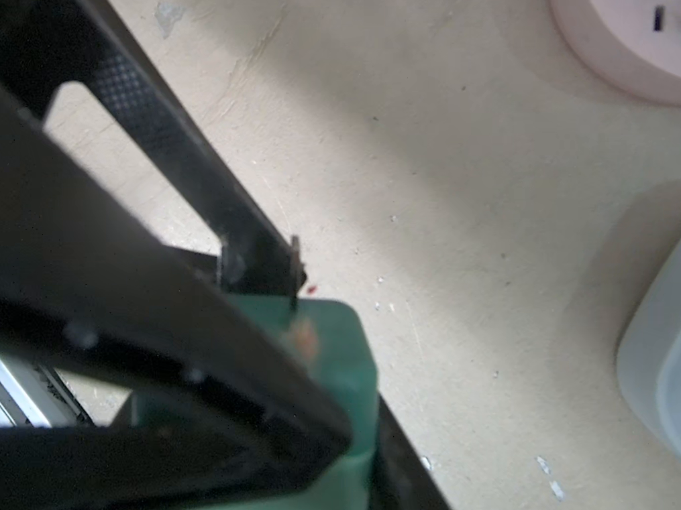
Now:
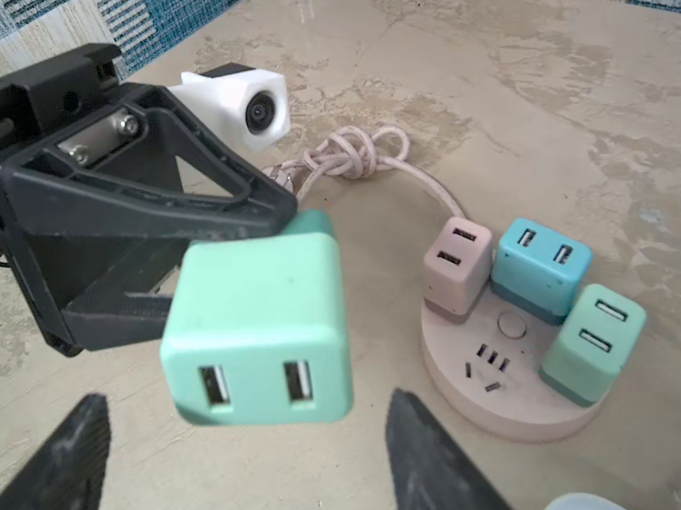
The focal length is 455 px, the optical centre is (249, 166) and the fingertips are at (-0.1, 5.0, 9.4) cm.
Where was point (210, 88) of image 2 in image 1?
out of view
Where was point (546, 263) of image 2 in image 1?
out of view
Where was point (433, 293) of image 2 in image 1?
out of view
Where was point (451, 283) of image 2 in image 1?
out of view
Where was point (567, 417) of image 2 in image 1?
out of view
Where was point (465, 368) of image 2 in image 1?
[653, 17]
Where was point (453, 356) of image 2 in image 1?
out of view
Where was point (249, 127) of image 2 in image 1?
out of view
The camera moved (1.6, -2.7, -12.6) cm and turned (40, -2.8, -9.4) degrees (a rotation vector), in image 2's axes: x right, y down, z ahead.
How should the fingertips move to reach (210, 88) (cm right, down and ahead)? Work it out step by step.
Same point in image 1: out of view, so can't triangulate
Depth by eye ~ 22.1 cm
Right of the camera ~ -1.9 cm
Down from the camera ~ -3.6 cm
From the fingertips = (right, down, depth) - fingertips = (-1.9, -3.6, 22.1) - (-0.1, 5.0, 9.4) = (-1.8, -8.6, 12.7) cm
Would closing now pinch that exact spot? no
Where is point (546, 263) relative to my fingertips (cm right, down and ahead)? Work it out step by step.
Same point in image 1: out of view, so can't triangulate
Depth by eye ~ 23.8 cm
Right of the camera ~ 15.6 cm
Down from the camera ~ 4.8 cm
From the fingertips = (right, down, depth) - fingertips = (15.6, 4.8, 23.8) - (-0.1, 5.0, 9.4) = (15.7, -0.2, 14.4) cm
Would closing now pinch that exact spot? no
